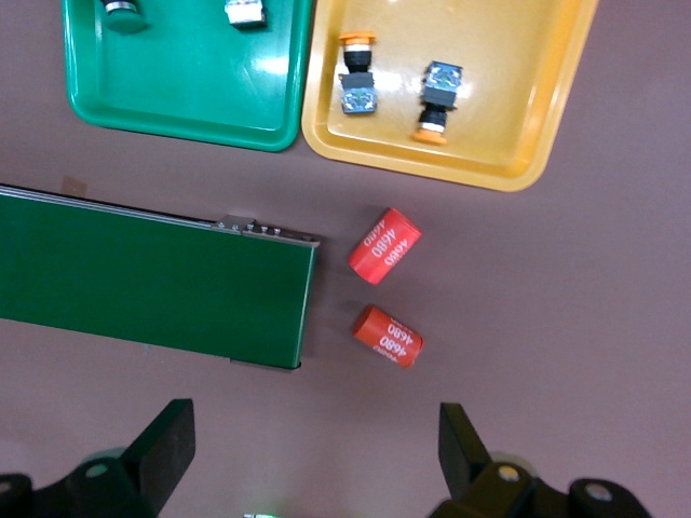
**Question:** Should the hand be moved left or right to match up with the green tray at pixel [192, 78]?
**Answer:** left

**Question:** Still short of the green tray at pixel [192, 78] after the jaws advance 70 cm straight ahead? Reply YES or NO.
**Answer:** NO

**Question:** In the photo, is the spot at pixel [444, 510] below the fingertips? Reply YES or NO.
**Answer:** YES

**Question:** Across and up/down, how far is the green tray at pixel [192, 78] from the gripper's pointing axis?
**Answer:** left by 15.8 cm, then up by 22.6 cm

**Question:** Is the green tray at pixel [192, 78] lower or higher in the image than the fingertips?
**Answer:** higher

